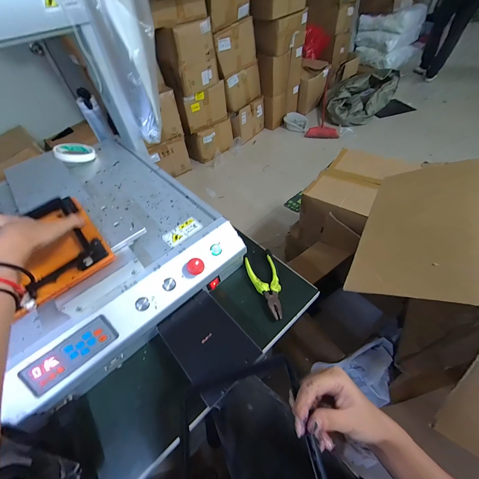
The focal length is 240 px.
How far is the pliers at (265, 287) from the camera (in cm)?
47.4
